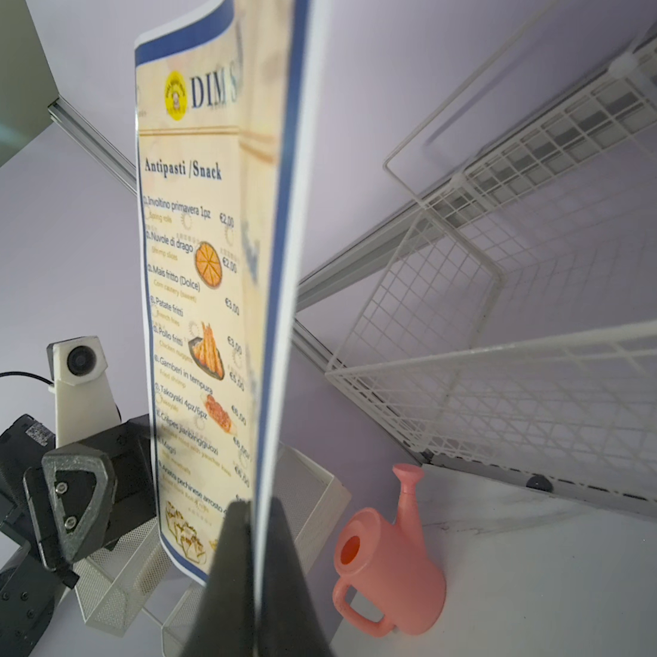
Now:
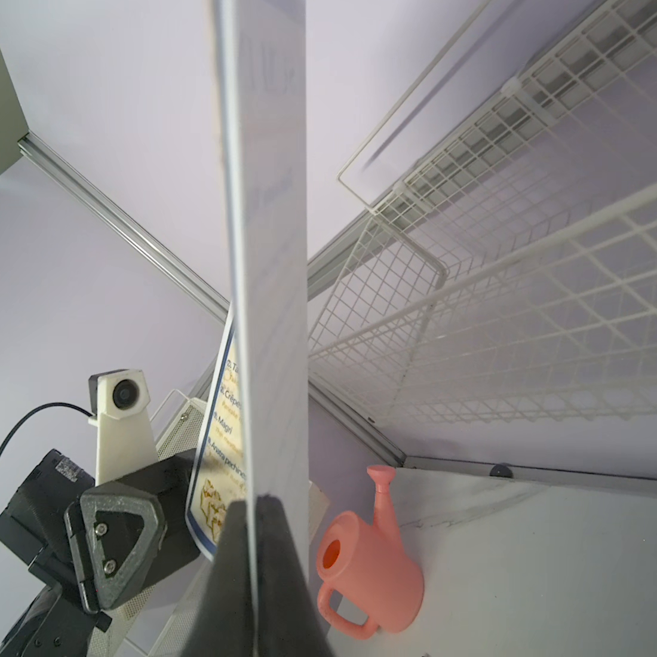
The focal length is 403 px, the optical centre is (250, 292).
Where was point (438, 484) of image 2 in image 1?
[469, 488]
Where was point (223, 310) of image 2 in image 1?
hidden
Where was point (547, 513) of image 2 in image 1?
[591, 537]
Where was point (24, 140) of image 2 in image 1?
[54, 105]
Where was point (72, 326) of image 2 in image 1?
[98, 299]
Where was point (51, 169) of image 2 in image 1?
[80, 136]
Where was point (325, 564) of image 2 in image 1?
[343, 560]
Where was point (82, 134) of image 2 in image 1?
[111, 101]
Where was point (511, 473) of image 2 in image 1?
[551, 486]
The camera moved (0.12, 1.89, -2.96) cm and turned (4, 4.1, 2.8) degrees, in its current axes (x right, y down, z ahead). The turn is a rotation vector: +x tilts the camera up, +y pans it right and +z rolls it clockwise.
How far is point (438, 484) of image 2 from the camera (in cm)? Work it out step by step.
Same point in image 1: (469, 488)
Lens distortion: small, but non-square pixels can throw off triangulation
Depth by eye ≈ 66.1 cm
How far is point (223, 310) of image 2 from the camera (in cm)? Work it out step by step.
Same point in image 1: hidden, so can't triangulate
Depth by eye ≈ 78.3 cm
